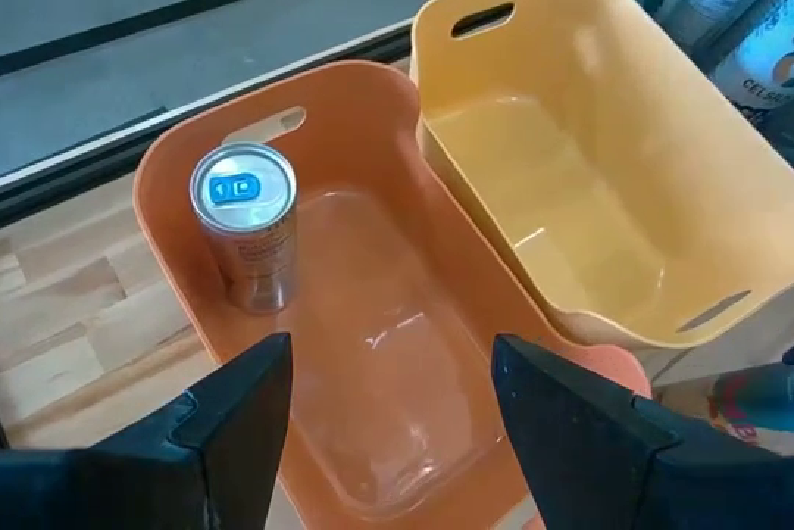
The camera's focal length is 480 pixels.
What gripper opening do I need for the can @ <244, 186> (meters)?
About 0.046 meters

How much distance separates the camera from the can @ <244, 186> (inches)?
About 9.3 inches

